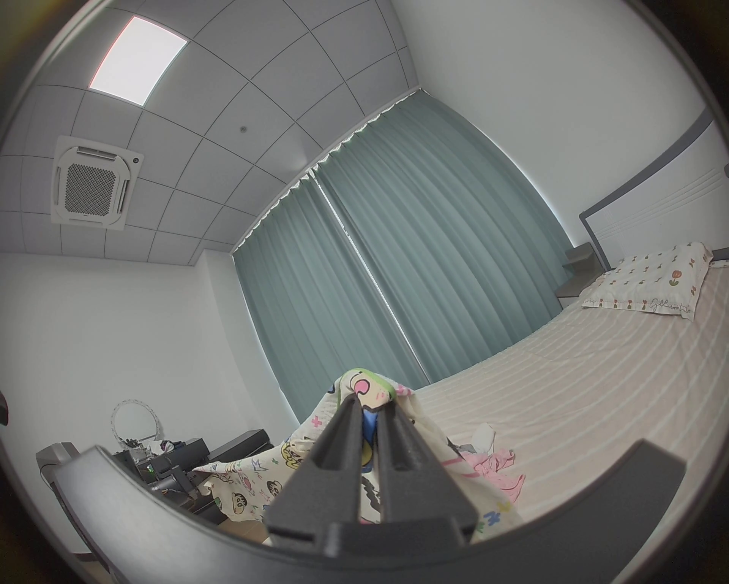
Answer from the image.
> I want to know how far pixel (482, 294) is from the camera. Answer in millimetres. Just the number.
1391
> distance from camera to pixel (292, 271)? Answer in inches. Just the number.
83.2
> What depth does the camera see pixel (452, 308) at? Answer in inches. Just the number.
58.4
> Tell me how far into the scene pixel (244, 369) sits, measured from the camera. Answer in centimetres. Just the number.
195.5
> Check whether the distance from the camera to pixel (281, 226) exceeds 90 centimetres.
yes
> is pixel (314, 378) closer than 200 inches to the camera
yes
